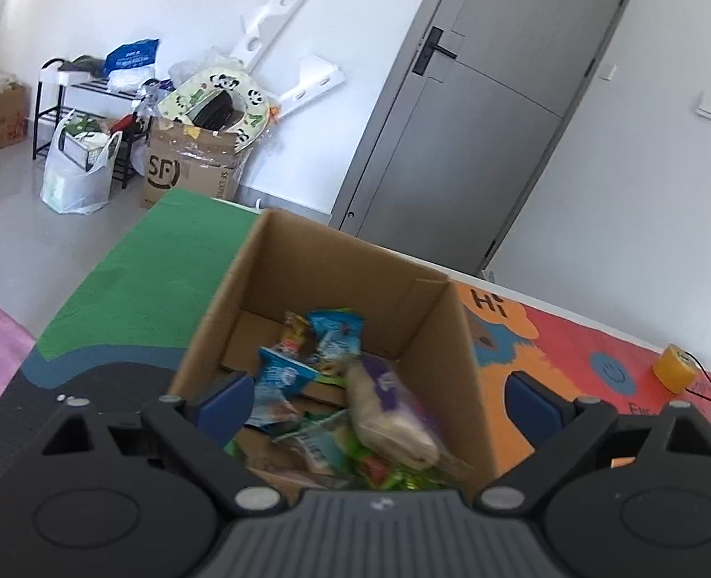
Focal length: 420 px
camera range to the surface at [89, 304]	28.7 cm.
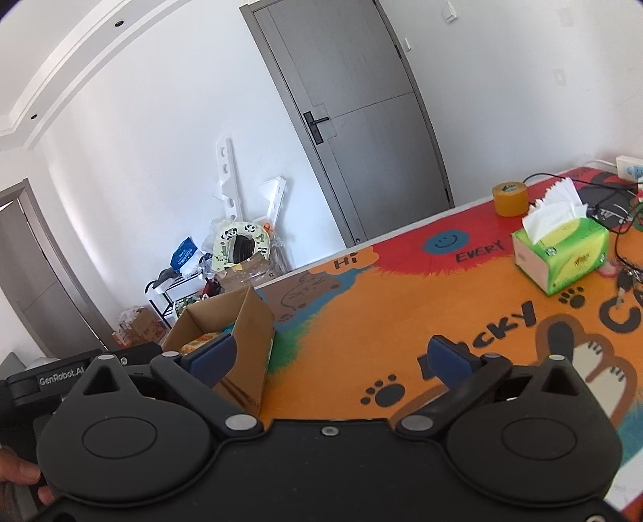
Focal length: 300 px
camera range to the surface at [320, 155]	191.0 cm.
